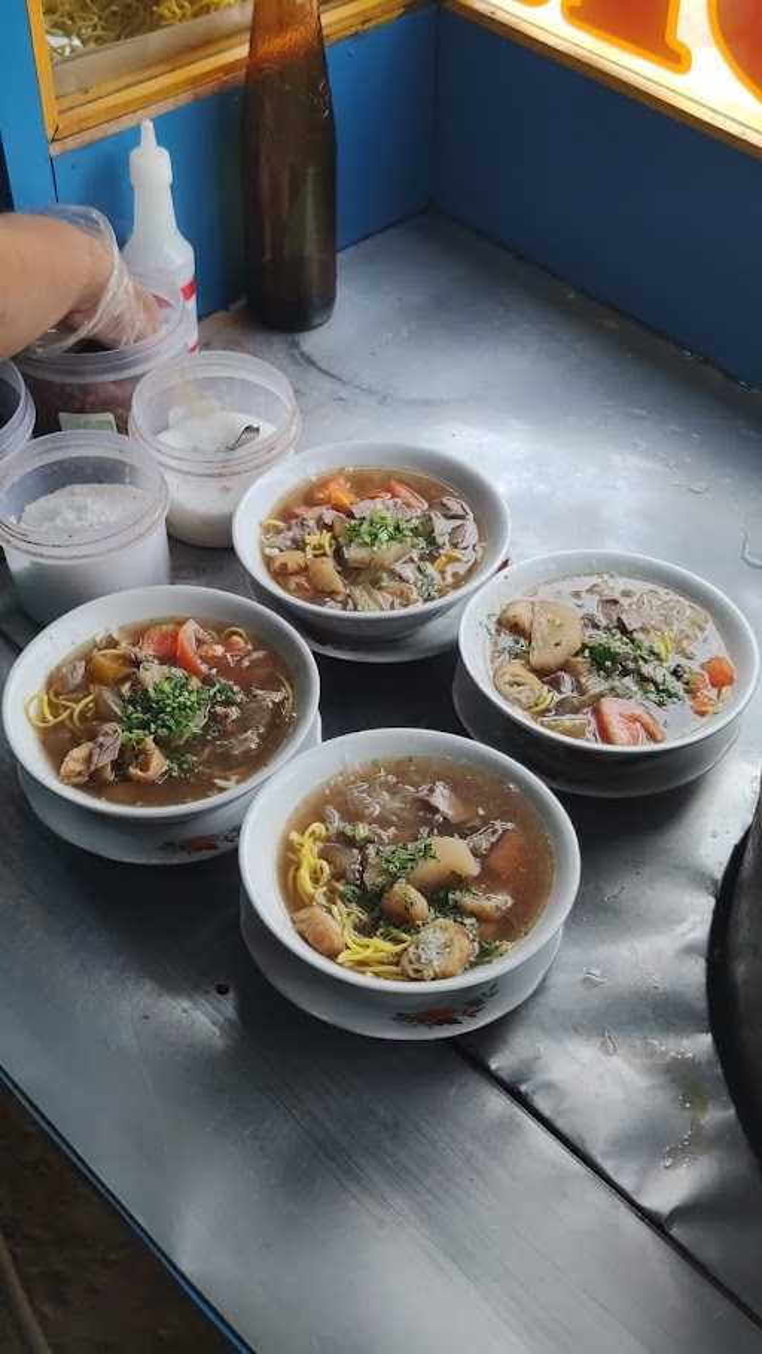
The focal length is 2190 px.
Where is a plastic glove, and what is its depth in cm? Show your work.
Location: (113, 302)
Opposite edges: (94, 207), (107, 347)
Size in pixels = sqrt((107 - 94)^2 + (347 - 207)^2) = 141 px
Actual size: about 8.9 cm
Distance from the camera = focal length * actual size / size in pixels = 2190 * 8.9 / 141 = 138.2 cm
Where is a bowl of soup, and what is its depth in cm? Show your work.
Location: (407, 881)
Opposite edges: (243, 878), (576, 884)
Size in pixels = sqrt((576 - 243)^2 + (884 - 878)^2) = 333 px
Actual size: about 17.4 cm
Distance from the camera = focal length * actual size / size in pixels = 2190 * 17.4 / 333 = 114.4 cm
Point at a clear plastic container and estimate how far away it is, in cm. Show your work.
Location: (222, 461)
Opposite edges: (188, 540), (234, 353)
Size in pixels = sqrt((234 - 188)^2 + (540 - 353)^2) = 193 px
Actual size: about 12.5 cm
Distance from the camera = focal length * actual size / size in pixels = 2190 * 12.5 / 193 = 141.8 cm
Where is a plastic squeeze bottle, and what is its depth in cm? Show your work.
Location: (158, 229)
Opposite edges: (140, 125), (191, 351)
Size in pixels = sqrt((191 - 140)^2 + (351 - 125)^2) = 232 px
Actual size: about 15.4 cm
Distance from the camera = focal length * actual size / size in pixels = 2190 * 15.4 / 232 = 145.4 cm
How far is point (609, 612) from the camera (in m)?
1.293
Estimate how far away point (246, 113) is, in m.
1.504
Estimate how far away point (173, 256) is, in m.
1.464
